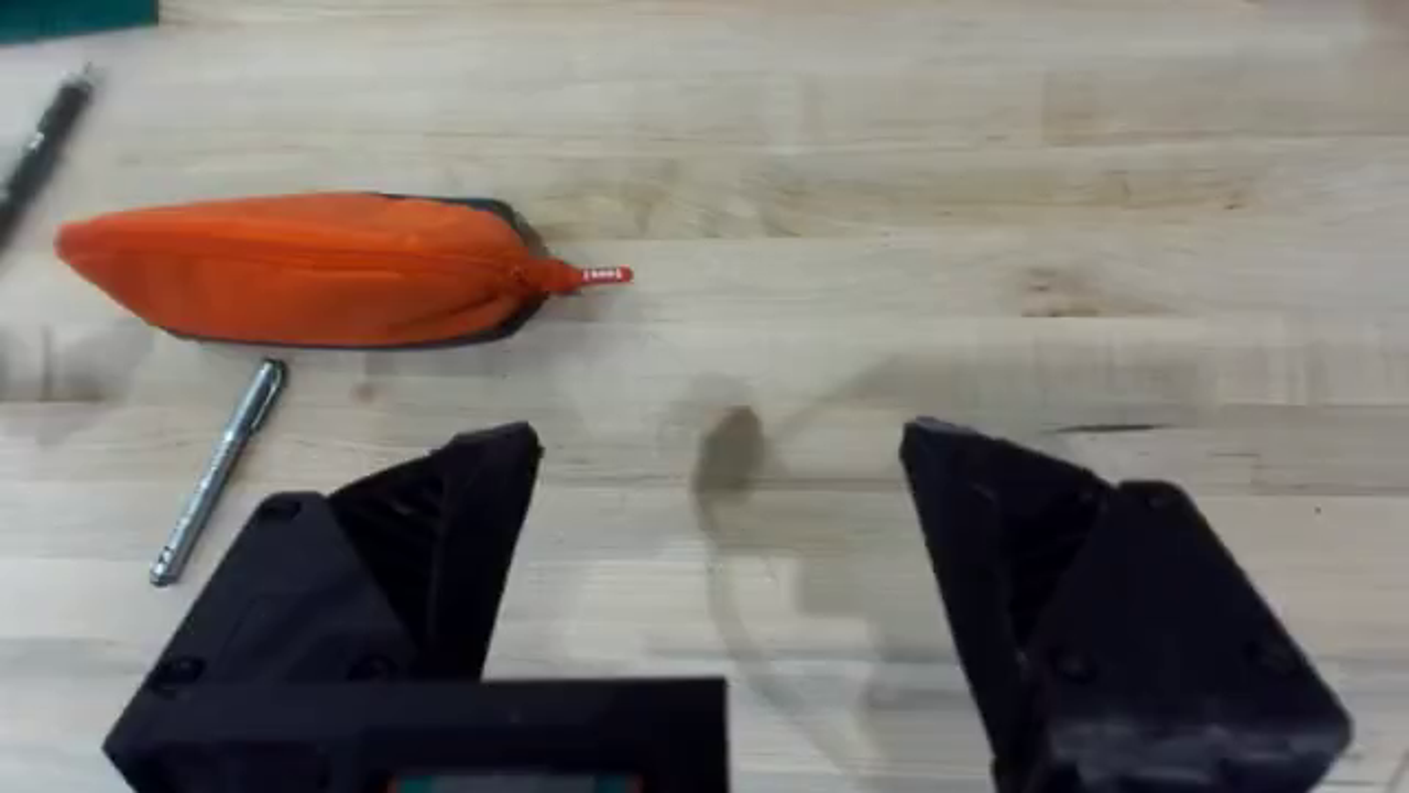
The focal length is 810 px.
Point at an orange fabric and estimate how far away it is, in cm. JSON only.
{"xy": [320, 267], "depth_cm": 36.7}
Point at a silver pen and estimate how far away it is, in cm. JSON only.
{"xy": [260, 393], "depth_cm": 45.4}
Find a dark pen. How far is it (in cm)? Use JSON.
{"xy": [27, 177], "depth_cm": 48.8}
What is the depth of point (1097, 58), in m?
0.42
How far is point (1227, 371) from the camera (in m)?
0.41
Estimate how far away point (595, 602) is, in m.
0.43
